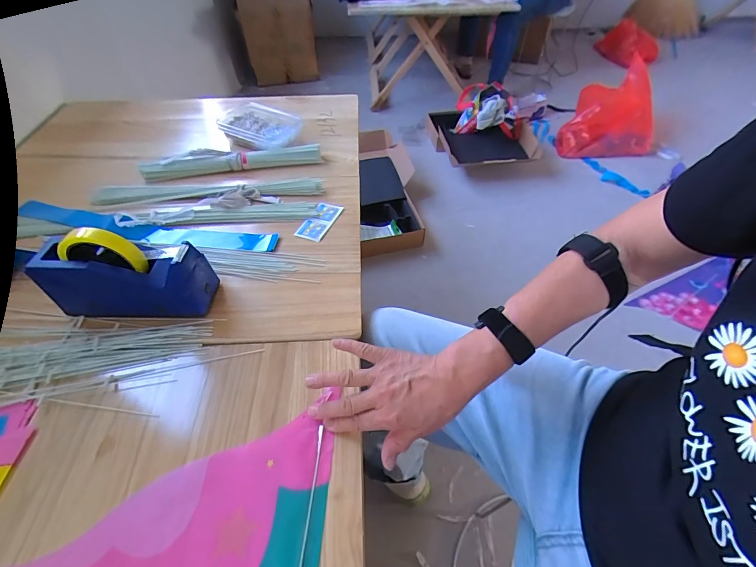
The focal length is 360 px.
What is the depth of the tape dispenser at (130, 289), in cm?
49.2
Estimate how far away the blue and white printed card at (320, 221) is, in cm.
65.8
